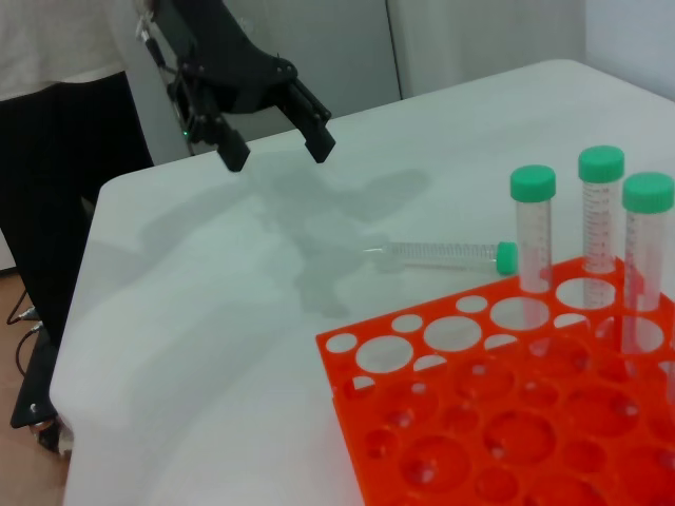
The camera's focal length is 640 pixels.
### How much distance separates the camera from the dark-clothed person at [74, 159]?
50.8 inches.

### What is the distance between the camera and the rack at [422, 442]?
11.2 inches.

### I'm trying to figure out how much farther back the spot at [552, 101] is than the spot at [596, 205]. Any idea?
16.5 inches.

